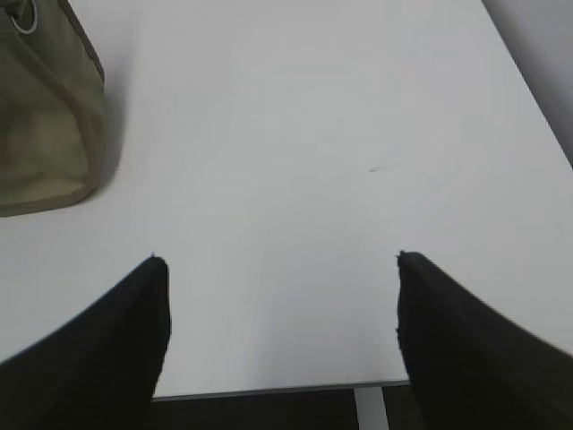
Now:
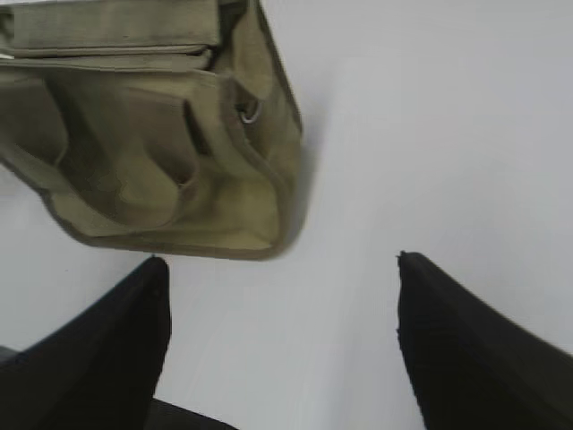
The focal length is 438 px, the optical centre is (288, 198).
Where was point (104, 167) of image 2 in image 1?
out of view
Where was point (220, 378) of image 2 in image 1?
[43, 333]
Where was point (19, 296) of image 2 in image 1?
out of view
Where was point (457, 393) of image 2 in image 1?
on the gripper
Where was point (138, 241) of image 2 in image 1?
out of view
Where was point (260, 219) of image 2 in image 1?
[63, 153]
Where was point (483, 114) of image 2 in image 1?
[276, 46]
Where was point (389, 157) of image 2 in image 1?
[199, 91]
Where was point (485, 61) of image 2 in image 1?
[270, 6]
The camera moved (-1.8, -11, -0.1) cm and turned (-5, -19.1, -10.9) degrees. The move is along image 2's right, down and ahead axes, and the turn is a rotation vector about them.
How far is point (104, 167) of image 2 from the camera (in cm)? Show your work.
In image 1: out of view, so can't triangulate
Depth by eye: about 37.4 cm
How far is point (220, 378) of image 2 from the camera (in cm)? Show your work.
In image 1: (43, 333)
Lens distortion: small
Without the rotation = (43, 333) rotated by (5, 19.1, 10.9) degrees = (198, 250)
Disparity in y = 250 - 378 = -128 px
Pixels from centre = 250 - 198 = 52 px
Depth = (focal length * move down - pixels from centre * move ahead) / disparity = (438 * (-11) - 52 * (-0.1)) / (-128) = (-4818 - (-5.2)) / (-128) = -4812.8 / (-128) = 37.6 cm
